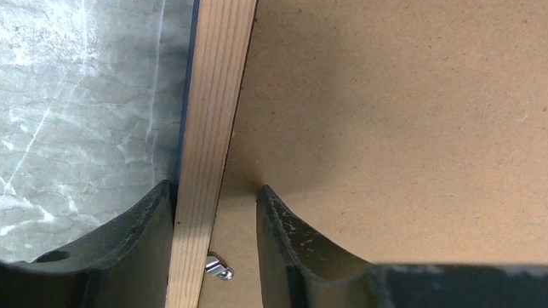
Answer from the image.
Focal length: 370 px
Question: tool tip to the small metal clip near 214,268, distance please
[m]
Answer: 0.047 meters.

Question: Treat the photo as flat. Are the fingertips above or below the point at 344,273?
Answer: Above.

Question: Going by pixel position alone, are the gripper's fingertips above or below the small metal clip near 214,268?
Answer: Above.

